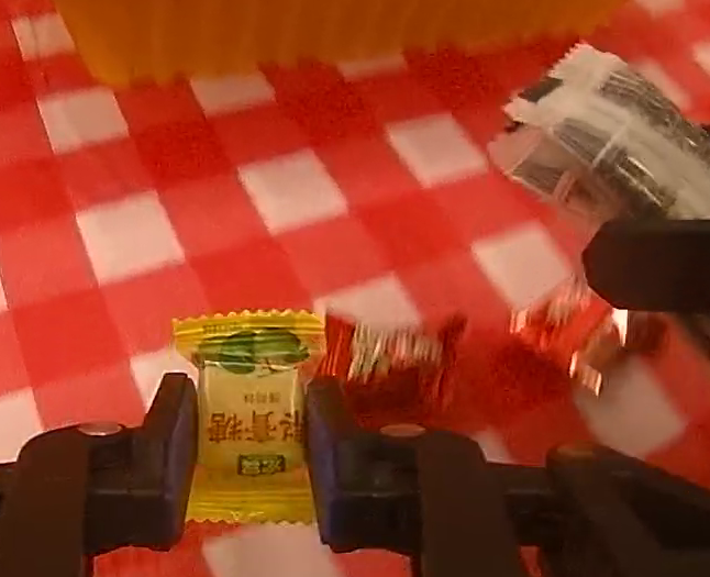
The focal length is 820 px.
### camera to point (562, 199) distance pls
17.3 centimeters

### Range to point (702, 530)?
8.2 centimeters

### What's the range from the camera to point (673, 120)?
17.2 centimeters

